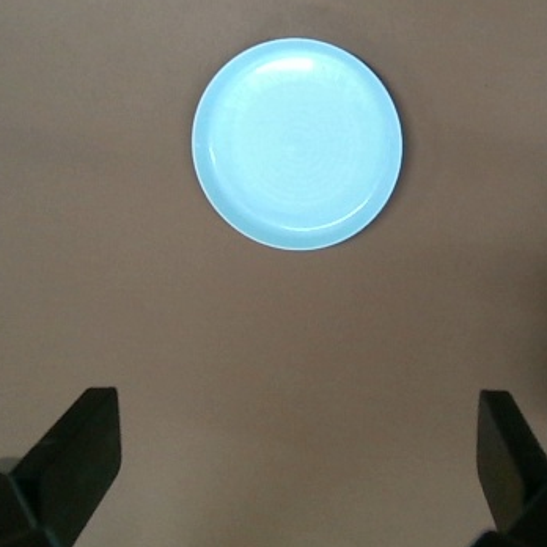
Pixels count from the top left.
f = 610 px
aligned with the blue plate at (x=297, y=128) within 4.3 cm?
No

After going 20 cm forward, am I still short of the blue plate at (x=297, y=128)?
Yes

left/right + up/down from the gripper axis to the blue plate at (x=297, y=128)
2.5 cm to the left; 8.7 cm up

